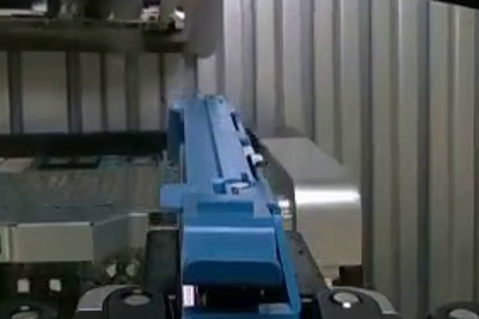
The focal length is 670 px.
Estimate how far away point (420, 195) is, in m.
0.463
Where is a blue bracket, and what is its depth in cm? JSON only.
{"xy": [239, 289], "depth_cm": 11.5}
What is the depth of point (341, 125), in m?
0.457
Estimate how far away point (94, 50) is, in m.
0.451
